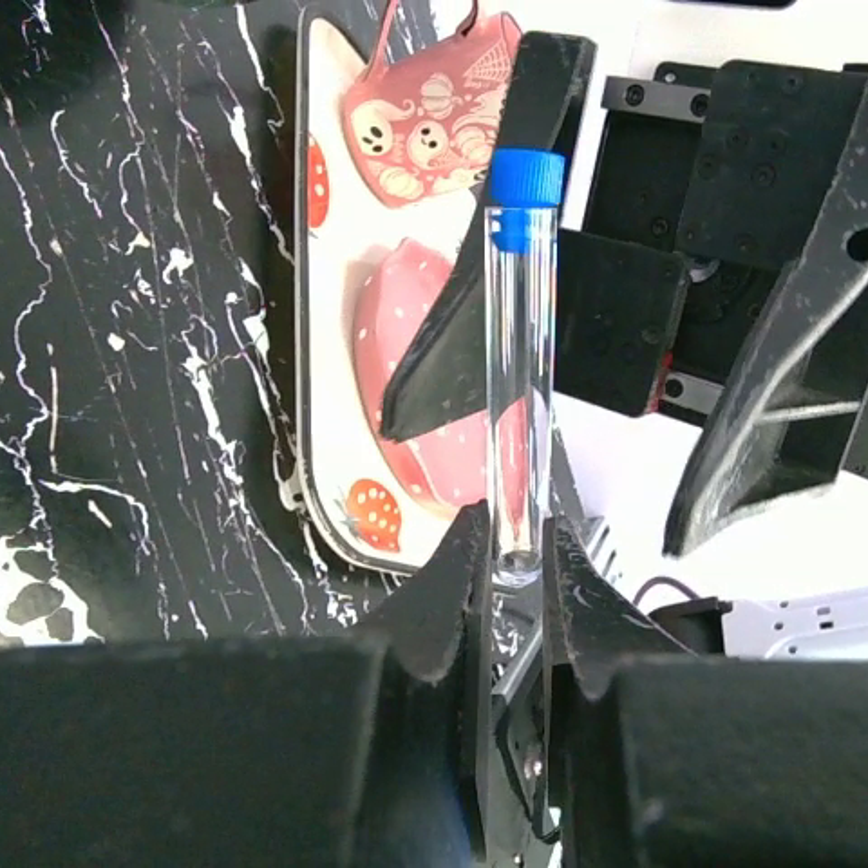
The longest side of the blue-capped tube is approximately 8.4 cm.
The blue-capped tube has a width of 1.2 cm.
